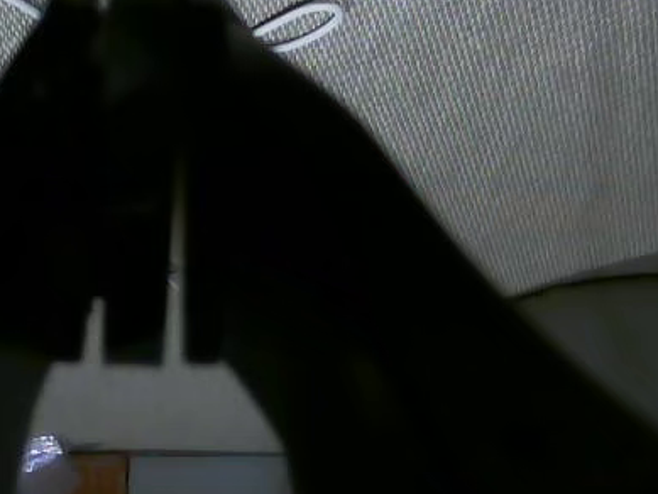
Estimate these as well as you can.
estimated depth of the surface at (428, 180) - 1010 millimetres
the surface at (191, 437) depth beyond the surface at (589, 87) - 650 millimetres
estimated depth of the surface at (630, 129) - 978 millimetres
